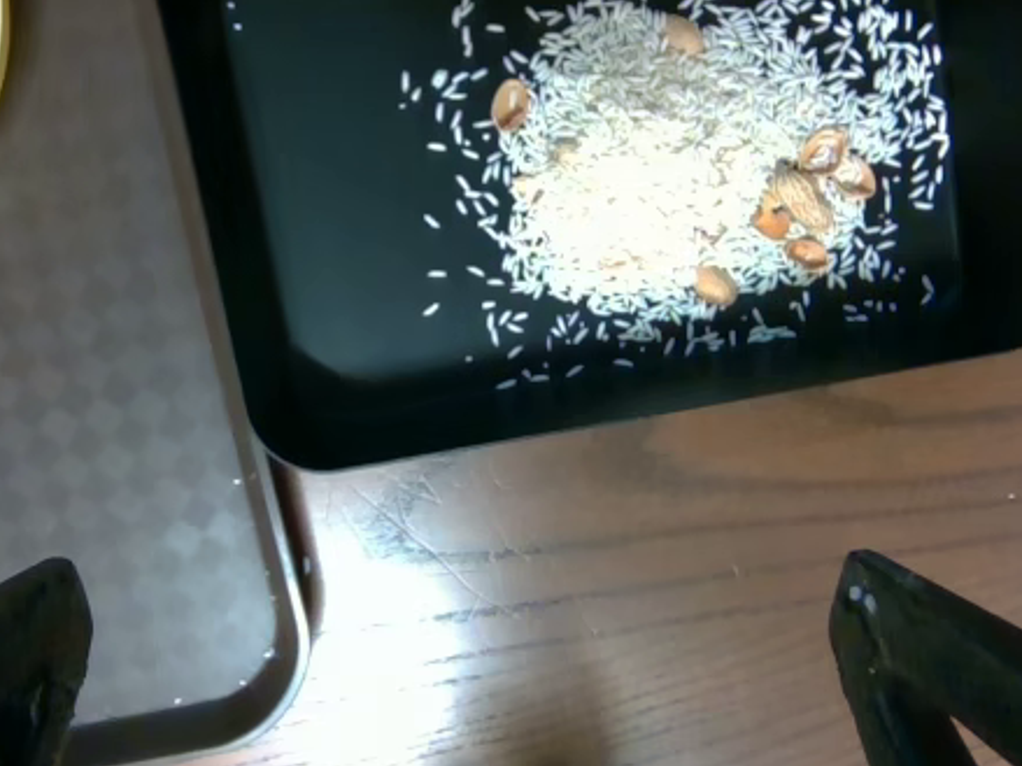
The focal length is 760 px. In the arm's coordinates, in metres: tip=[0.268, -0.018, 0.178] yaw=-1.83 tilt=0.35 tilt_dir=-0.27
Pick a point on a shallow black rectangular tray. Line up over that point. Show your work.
Shallow black rectangular tray: pixel (315, 327)
Spot straight below the gripper: (444, 397)
Offset right in the picture ≈ -0.048 m
Offset up in the picture ≈ 0.026 m
Picture right, in the arm's axes = (cos(yaw), sin(yaw)) = (cos(-1.83), sin(-1.83)) = (-0.256, -0.967)
Picture up, in the arm's axes = (-sin(yaw), cos(yaw)) = (0.967, -0.256)
Move = offset right × picture right + offset up × picture up = -0.048 × (-0.256, -0.967) + 0.026 × (0.967, -0.256) = (0.037, 0.040) m
Goal = tip + move = (0.268, -0.018) + (0.037, 0.040) = (0.305, 0.022) m
Distance to move = √(0.037² + 0.040²) = 0.054 m
Lined up before the move (within 0.02 m)? 0.054 ≥ 0.02, so no
